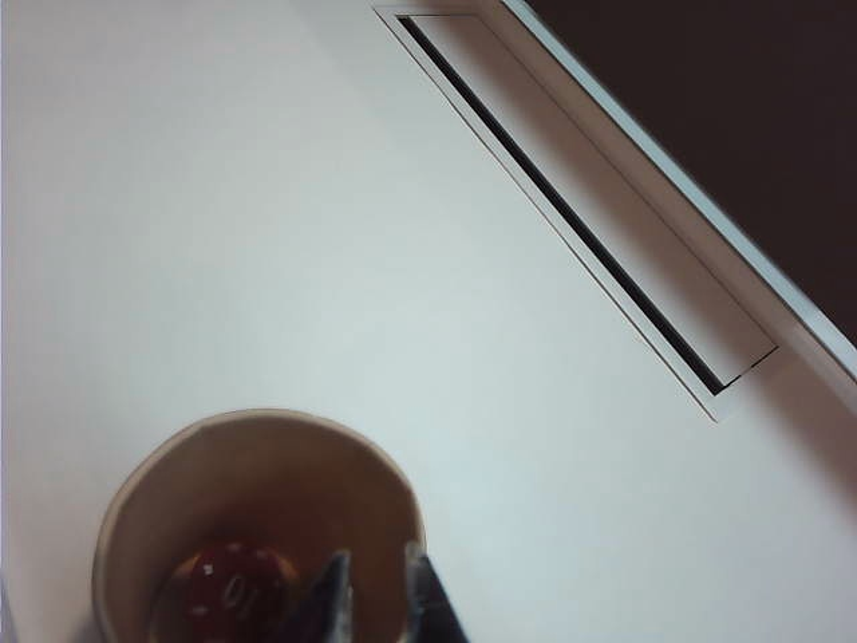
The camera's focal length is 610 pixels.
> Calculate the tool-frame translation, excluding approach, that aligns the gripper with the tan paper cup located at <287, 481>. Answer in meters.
0.037 to the left / 0.055 down
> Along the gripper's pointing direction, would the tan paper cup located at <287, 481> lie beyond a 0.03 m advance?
Yes.
